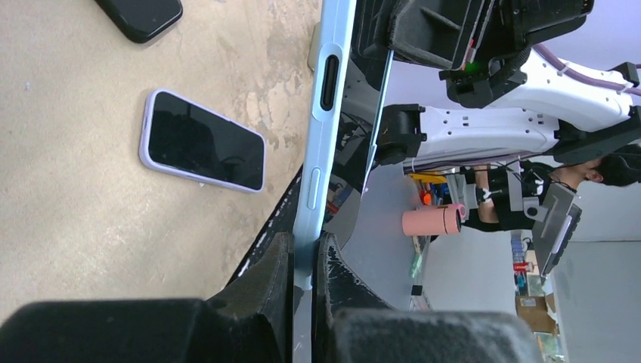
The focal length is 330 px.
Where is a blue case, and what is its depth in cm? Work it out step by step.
Position in the image: (321, 164)
Endpoints: (307, 141), (334, 145)
Span in pixels = √((334 − 307)² + (145 − 141)²) = 27 px
True span ≈ 1.0 cm
Depth = focal length × true span / span in pixels = 330 × 1.0 / 27 = 12.2 cm
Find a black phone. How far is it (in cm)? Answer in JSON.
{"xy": [140, 17], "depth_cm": 28.1}
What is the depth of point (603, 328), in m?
2.363
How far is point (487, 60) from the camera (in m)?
0.300
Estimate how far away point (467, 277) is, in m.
2.596
